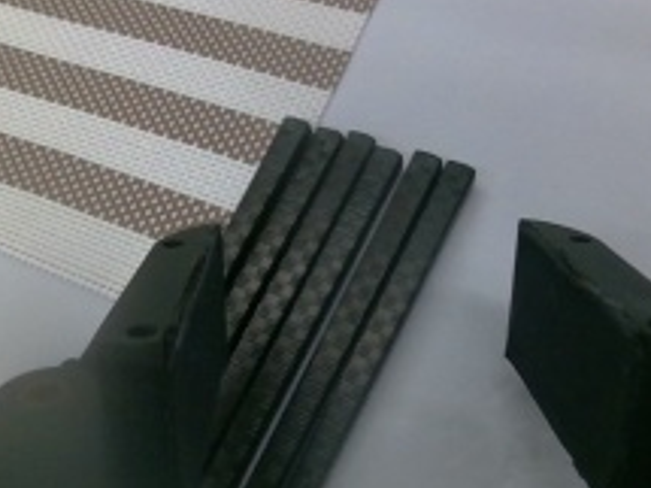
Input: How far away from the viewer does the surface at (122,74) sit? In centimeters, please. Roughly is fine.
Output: 15 cm
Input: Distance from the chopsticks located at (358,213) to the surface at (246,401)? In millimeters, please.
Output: 41 mm
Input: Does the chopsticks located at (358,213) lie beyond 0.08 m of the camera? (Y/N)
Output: Y
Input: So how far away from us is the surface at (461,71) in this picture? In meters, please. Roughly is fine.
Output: 0.14 m
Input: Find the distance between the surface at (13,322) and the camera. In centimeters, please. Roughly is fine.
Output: 13 cm
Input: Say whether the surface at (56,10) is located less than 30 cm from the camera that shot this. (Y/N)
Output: Y
